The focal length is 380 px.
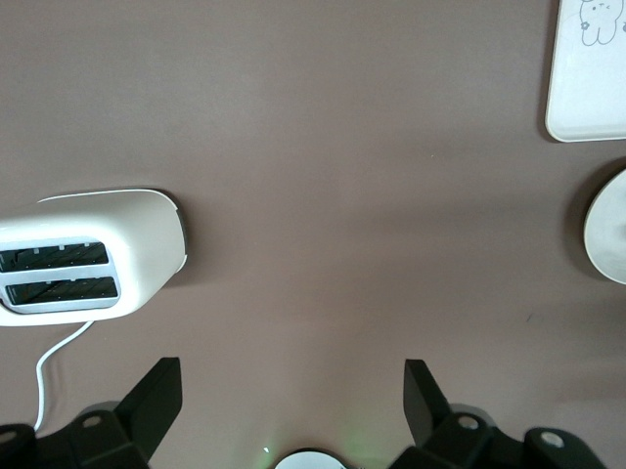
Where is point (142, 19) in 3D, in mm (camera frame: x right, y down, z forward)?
(-225, -285, 487)

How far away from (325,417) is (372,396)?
3.73 inches

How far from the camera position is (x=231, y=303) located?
0.610m

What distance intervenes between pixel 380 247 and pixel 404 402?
431mm

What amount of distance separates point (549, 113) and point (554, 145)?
0.046 m

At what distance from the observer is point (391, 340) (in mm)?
630

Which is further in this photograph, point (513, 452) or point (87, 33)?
point (87, 33)

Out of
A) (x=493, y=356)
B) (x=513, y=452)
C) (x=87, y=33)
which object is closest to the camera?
(x=513, y=452)

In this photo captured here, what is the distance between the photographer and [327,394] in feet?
2.176

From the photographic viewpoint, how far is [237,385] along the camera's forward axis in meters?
0.658

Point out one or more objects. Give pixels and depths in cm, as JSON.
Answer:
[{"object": "toaster", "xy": [88, 256], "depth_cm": 45.3}]

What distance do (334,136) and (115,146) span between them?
310mm

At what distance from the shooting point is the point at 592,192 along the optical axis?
557 millimetres

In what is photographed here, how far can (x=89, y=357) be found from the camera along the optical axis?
64.2 cm

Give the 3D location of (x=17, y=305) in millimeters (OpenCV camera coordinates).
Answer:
(-353, 79, 444)

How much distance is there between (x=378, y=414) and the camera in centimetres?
67.6

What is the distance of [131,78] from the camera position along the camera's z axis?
1.667 feet

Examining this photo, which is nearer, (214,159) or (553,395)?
(214,159)
